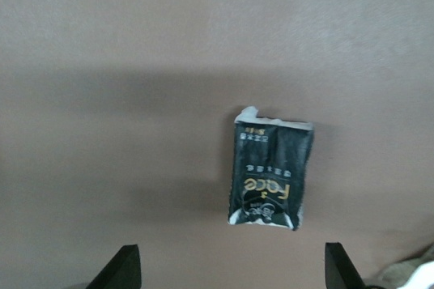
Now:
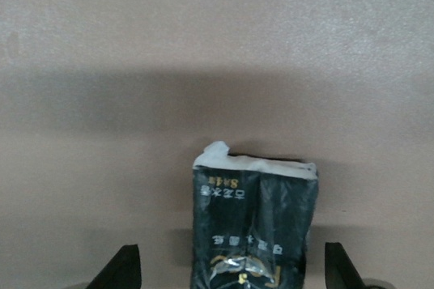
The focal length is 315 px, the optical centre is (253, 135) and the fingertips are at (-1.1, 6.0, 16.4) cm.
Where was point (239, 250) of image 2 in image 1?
[263, 175]
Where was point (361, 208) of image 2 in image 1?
[342, 156]
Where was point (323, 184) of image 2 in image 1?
[317, 139]
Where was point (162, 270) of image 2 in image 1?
[203, 200]
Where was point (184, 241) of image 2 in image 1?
[220, 182]
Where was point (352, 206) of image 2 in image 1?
[336, 154]
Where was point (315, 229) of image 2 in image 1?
[311, 169]
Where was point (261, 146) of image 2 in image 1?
[277, 111]
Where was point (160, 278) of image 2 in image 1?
[202, 204]
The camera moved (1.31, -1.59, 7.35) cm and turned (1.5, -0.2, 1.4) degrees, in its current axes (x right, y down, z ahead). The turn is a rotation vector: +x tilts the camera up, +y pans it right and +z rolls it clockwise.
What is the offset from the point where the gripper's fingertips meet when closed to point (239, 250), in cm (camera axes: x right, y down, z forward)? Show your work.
Same point in image 1: (263, 175)
Lens distortion: small
With the camera's turn undone = (263, 175) rotated by (-1.5, 0.2, -1.4) degrees = (265, 183)
Shift in y = 183 − 250 = -67 px
Pixels from centre = 183 − 135 = 48 px
Depth = (focal length × move down − pixels from centre × move ahead) ÷ shift = (315 × (-1.59) − 48 × 7.35) ÷ (-67) = (-500.85 − 352.8) ÷ (-67) = -853.65 ÷ (-67) = 12.7 cm
Right of the camera = (x − centre x) × depth ÷ focal length = (239 − 253) × 12.7 ÷ 315 = -0.6 cm
Down from the camera = (y − centre y) × depth ÷ focal length = (250 − 135) × 12.7 ÷ 315 = 4.6 cm
From the fingertips = (right, down, depth) − fingertips = (-0.6, 4.6, 12.7) − (-1.1, 6.0, 16.4) = (0.5, -1.4, -3.7) cm
Would the fingertips close on that exact spot? maybe
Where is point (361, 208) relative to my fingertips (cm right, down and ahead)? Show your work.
Same point in image 1: (342, 156)
Lens distortion: small
With the camera's turn undone = (342, 156) rotated by (-1.5, 0.2, -1.4) degrees = (344, 162)
Shift in y = 162 − 208 = -46 px
Pixels from centre = 162 − 135 = 27 px
Depth = (focal length × move down − pixels from centre × move ahead) ÷ shift = (315 × (-1.59) − 27 × 7.35) ÷ (-46) = (-500.85 − 198.45) ÷ (-46) = -699.3 ÷ (-46) = 15.2 cm
Right of the camera = (x − centre x) × depth ÷ focal length = (361 − 253) × 15.2 ÷ 315 = 5.2 cm
Down from the camera = (y − centre y) × depth ÷ focal length = (208 − 135) × 15.2 ÷ 315 = 3.5 cm
From the fingertips = (right, down, depth) − fingertips = (5.2, 3.5, 15.2) − (-1.1, 6.0, 16.4) = (6.3, -2.5, -1.2) cm
Would the fingertips close on that exact spot? no
